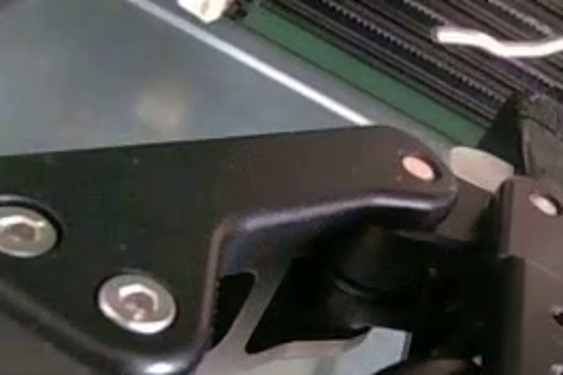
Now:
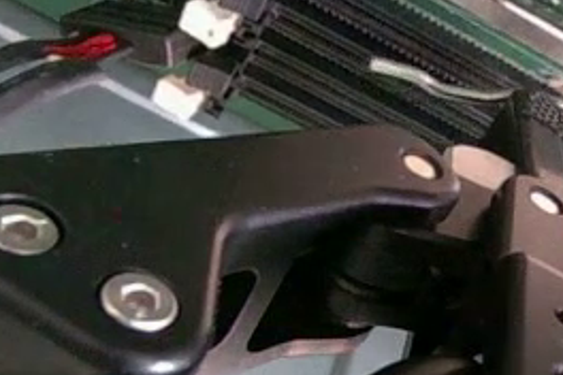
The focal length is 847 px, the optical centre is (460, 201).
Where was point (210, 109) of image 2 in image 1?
[233, 15]
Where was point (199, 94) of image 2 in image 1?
out of view
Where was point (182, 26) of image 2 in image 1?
out of view
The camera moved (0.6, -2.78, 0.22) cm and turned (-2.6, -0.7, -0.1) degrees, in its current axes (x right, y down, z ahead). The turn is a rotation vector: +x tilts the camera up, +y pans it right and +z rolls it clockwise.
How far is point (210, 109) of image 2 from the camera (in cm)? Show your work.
In image 1: (233, 15)
Lens distortion: small
With the camera's turn undone = (233, 15) rotated by (2.6, 0.7, 0.1) degrees = (242, -25)
Shift in y = -25 - 109 = -134 px
Pixels from centre = -25 - 201 = -226 px
Depth = (focal length × move down - pixels from centre × move ahead) / shift = (847 × (-2.78) - (-226) × 0.22) / (-134) = (-2354.66 - (-49.72)) / (-134) = -2304.94 / (-134) = 17.2 cm
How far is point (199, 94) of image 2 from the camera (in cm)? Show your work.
In image 1: out of view, so can't triangulate
Depth by eye ≈ 16.5 cm
